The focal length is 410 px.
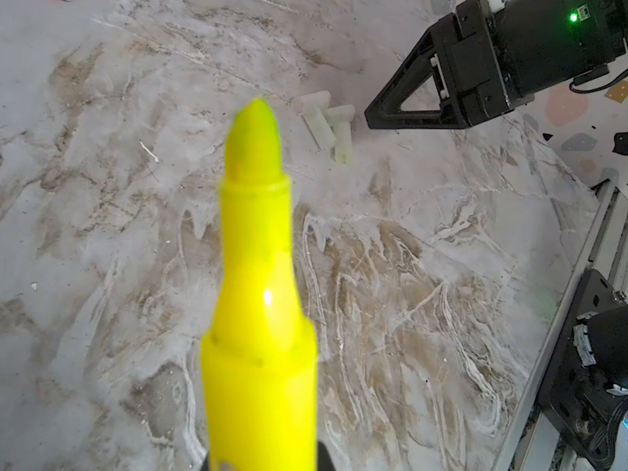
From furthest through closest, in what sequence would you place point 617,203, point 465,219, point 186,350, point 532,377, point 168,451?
point 617,203
point 465,219
point 532,377
point 186,350
point 168,451

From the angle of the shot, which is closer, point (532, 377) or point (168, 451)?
point (168, 451)

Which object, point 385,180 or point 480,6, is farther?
point 385,180

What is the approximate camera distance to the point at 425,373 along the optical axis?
0.31m

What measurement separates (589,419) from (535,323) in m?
0.08

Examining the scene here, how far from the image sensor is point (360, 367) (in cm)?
28.2

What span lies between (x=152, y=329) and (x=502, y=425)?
26.5 centimetres

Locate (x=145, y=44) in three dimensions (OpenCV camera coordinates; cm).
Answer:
(-13.5, -14.1, 31.4)

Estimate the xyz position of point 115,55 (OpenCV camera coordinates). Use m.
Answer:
(-0.150, -0.126, 0.295)

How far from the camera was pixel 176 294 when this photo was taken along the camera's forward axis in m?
0.24

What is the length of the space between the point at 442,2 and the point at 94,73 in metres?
0.55

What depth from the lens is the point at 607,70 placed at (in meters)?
0.26

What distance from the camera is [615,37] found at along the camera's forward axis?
0.24 m

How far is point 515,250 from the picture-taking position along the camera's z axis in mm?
433

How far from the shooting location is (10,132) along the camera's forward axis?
0.23 metres

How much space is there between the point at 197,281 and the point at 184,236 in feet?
0.10

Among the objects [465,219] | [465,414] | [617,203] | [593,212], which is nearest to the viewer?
[465,414]

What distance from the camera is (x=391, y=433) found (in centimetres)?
27.2

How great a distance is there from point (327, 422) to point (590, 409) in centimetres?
24.3

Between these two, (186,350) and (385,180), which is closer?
(186,350)

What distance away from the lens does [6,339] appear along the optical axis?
0.19 meters

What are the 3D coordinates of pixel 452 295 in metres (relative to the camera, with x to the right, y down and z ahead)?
(0.115, 0.047, 0.360)

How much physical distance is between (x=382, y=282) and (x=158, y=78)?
0.23 m
